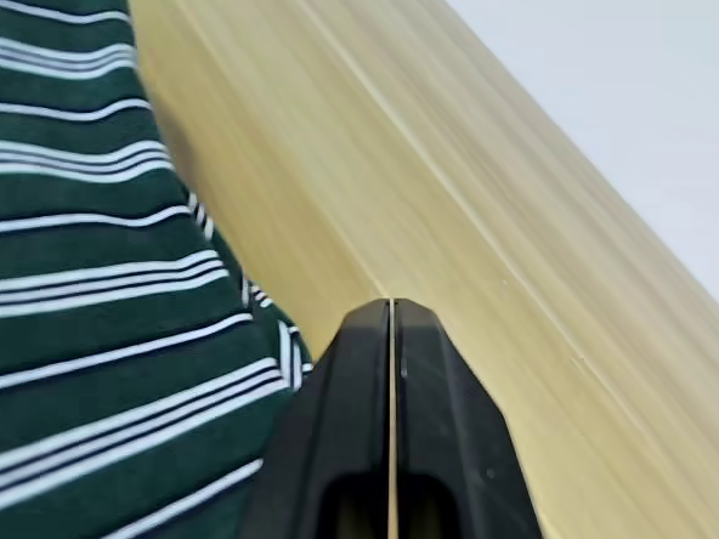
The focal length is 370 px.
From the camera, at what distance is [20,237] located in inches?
4.10

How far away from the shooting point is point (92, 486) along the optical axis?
8.4cm

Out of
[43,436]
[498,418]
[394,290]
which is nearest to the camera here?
[498,418]

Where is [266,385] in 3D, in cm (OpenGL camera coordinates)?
(-3.0, -3.7, -11.7)

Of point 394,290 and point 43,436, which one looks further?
point 394,290

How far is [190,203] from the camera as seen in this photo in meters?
0.147

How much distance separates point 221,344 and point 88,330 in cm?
3.5

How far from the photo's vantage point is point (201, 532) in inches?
3.53

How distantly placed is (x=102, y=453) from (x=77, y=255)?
0.189 feet

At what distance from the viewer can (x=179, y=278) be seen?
0.406 ft

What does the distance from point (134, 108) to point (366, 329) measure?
0.463 ft

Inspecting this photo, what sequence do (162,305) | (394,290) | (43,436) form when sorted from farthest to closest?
1. (394,290)
2. (162,305)
3. (43,436)

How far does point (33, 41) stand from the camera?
0.138m

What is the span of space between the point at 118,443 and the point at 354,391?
0.069 metres

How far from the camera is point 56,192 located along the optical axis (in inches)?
4.61

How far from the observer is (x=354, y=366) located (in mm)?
67

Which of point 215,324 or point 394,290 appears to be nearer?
point 215,324

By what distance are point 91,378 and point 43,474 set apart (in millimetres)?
23

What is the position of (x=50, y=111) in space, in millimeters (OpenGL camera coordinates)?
(-109, 56, -132)

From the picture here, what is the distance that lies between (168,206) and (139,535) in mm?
102

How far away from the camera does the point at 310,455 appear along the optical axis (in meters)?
0.055

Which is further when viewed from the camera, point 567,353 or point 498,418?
point 567,353

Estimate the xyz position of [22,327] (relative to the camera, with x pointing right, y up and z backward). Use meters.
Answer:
(-0.085, -0.015, -0.093)
